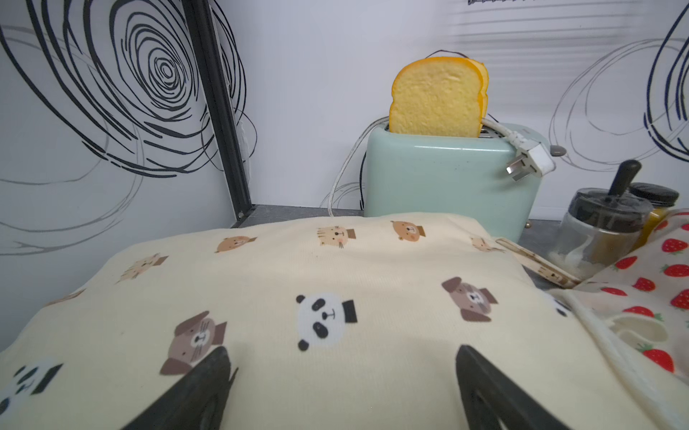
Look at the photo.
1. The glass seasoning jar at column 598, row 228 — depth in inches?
Roughly 11.4 inches
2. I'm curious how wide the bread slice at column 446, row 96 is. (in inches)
Roughly 4.1 inches
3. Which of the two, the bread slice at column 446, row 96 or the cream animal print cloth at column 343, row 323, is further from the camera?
The bread slice
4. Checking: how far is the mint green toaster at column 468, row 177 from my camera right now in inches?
Roughly 11.1 inches
